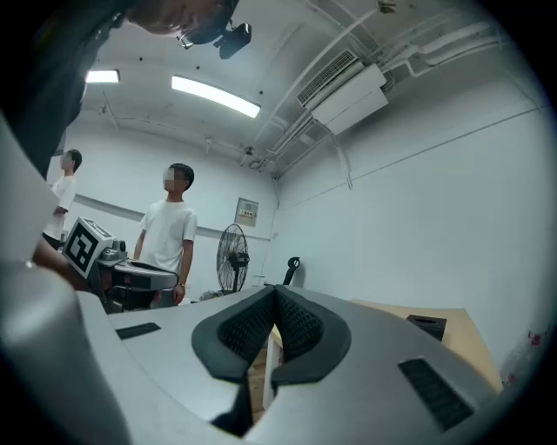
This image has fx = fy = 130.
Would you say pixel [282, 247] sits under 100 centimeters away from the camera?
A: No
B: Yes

A

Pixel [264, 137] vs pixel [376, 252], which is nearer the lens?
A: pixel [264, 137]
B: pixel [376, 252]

B

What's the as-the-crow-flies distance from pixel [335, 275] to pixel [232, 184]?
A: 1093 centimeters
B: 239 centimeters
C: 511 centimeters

B

